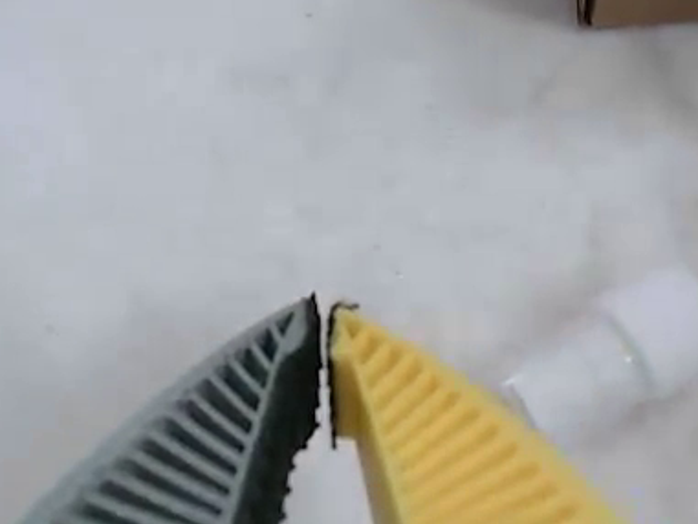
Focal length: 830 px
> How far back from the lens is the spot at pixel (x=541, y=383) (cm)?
17.2 centimeters
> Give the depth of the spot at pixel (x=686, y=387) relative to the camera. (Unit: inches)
6.8 inches
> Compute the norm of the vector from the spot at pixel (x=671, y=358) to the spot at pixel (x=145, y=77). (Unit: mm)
154 millimeters
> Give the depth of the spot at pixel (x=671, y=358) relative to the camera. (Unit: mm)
165 millimeters
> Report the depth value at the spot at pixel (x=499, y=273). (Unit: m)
0.185 meters
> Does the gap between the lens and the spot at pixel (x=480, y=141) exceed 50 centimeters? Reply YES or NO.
NO
